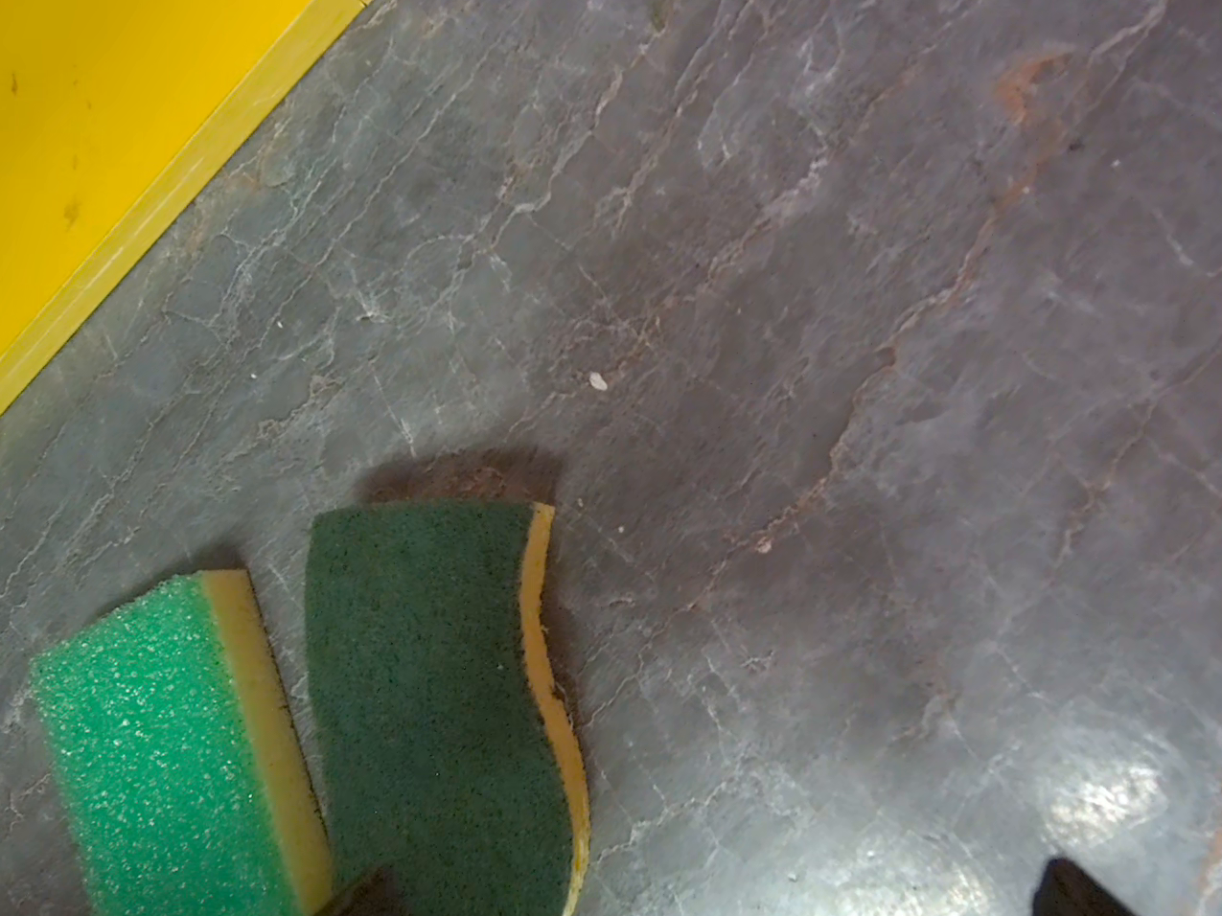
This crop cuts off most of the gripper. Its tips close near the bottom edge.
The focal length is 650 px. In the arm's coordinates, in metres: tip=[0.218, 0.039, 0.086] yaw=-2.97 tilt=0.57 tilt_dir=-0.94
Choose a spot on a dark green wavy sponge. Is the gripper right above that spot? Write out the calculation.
Dark green wavy sponge: at (455, 778)
Spot straight below the gripper: (783, 753)
Offset right in the picture ≈ -0.080 m
Offset up in the picture ≈ -0.004 m
Picture right, in the arm's axes = (cos(yaw), sin(yaw)) = (cos(-2.97), sin(-2.97)) = (-0.985, -0.171)
Picture up, in the arm's axes = (-sin(yaw), cos(yaw)) = (0.171, -0.985)
Move = offset right × picture right + offset up × picture up = -0.080 × (-0.985, -0.171) + (-0.004) × (0.171, -0.985) = (0.078, 0.018) m
Goal = tip + move = (0.218, 0.039) + (0.078, 0.018) = (0.296, 0.057) m
Distance to move = √(0.078² + 0.018²) = 0.080 m
Lined up (within 0.02 m)? 0.080 ≥ 0.02, so no
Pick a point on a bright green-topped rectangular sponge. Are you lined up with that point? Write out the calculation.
Bright green-topped rectangular sponge: at (161, 702)
Spot straight below the gripper: (783, 753)
Offset right in the picture ≈ -0.182 m
Offset up in the picture ≈ 0.008 m
Picture right, in the arm's axes = (cos(yaw), sin(yaw)) = (cos(-2.97), sin(-2.97)) = (-0.985, -0.171)
Picture up, in the arm's axes = (-sin(yaw), cos(yaw)) = (0.171, -0.985)
Move = offset right × picture right + offset up × picture up = -0.182 × (-0.985, -0.171) + 0.008 × (0.171, -0.985) = (0.181, 0.023) m
Goal = tip + move = (0.218, 0.039) + (0.181, 0.023) = (0.399, 0.062) m
Distance to move = √(0.181² + 0.023²) = 0.182 m
Lined up (within 0.02 m)? 0.182 ≥ 0.02, so no
